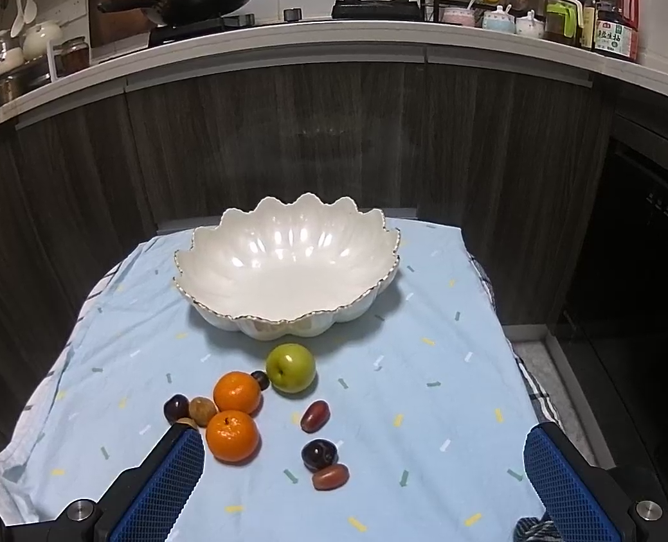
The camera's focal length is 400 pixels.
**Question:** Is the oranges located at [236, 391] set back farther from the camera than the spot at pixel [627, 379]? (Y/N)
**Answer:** N

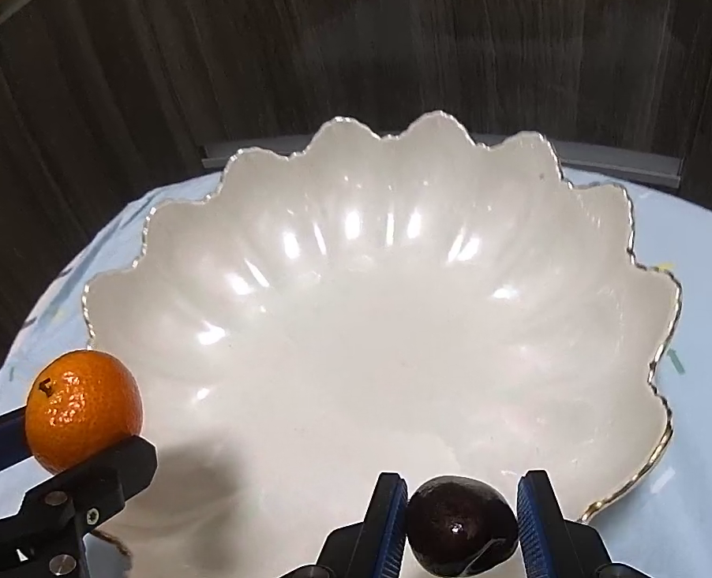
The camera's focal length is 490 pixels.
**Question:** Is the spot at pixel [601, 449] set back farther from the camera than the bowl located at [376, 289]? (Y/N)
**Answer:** N

